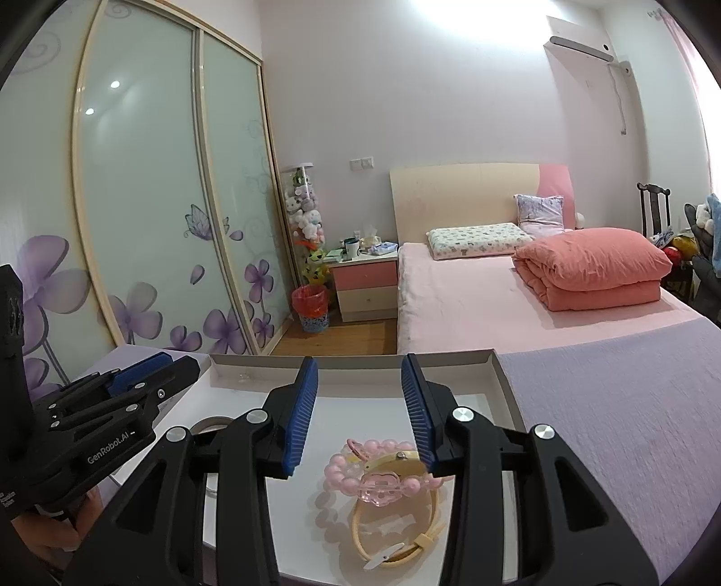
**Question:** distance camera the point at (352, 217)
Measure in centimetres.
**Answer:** about 211.0 centimetres

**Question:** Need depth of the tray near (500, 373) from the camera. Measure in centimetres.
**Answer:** about 21.6 centimetres

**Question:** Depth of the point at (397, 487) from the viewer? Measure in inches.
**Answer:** about 5.1 inches

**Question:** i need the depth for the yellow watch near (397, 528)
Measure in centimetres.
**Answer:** about 11.8 centimetres

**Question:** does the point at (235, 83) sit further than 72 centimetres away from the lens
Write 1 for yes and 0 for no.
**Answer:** 1

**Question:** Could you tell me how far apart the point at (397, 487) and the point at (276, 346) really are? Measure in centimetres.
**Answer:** about 186.4 centimetres

